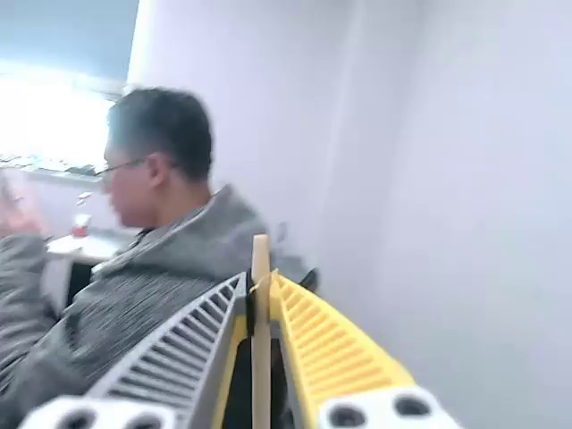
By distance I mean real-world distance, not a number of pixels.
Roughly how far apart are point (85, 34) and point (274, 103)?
100.5 centimetres

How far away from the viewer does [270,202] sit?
6.939ft

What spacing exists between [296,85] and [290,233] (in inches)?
29.92

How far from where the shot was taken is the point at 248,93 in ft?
6.719

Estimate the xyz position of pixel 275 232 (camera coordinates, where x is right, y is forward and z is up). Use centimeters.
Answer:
(-0.4, 212.9, -12.2)

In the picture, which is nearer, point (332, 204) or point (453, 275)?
point (453, 275)

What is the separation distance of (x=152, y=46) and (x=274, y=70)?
60.7 cm

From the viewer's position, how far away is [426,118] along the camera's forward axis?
4.973ft

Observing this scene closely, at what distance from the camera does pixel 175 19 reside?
6.507 ft

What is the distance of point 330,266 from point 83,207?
137.0 centimetres

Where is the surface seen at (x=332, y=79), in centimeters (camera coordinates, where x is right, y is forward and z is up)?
(28.1, 205.8, 66.0)

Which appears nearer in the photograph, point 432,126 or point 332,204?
point 432,126

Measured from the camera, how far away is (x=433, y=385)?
1315mm

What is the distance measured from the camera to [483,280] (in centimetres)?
111.4

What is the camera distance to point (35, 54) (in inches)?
80.43

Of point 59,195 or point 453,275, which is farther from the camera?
point 59,195

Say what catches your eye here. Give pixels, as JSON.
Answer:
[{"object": "held chopstick", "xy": [260, 358]}]

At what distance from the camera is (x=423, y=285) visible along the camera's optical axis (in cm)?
140.3
